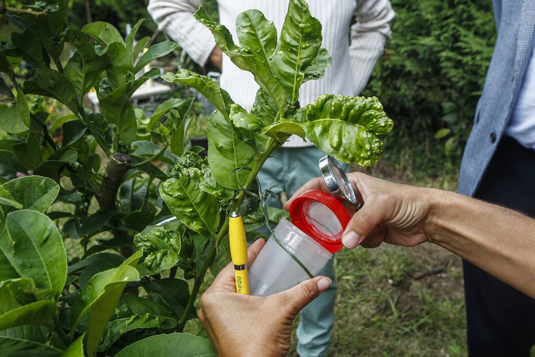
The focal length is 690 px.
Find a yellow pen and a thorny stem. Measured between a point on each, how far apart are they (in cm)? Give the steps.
Yellow pen: pixel (239, 251), depth ~ 72.4 cm
Thorny stem: pixel (223, 233), depth ~ 75.7 cm
Offset in the image plane ~ 2.5 cm
Depth offset = 75.7 - 72.4 = 3.3 cm
Total distance = sqrt(offset in the image plane**2 + depth offset**2) = sqrt(2.5**2 + 3.3**2) = 4.1 cm
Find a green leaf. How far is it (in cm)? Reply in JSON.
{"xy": [244, 58], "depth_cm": 62.8}
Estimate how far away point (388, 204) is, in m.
0.884
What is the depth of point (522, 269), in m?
0.959
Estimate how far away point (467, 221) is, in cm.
96.9
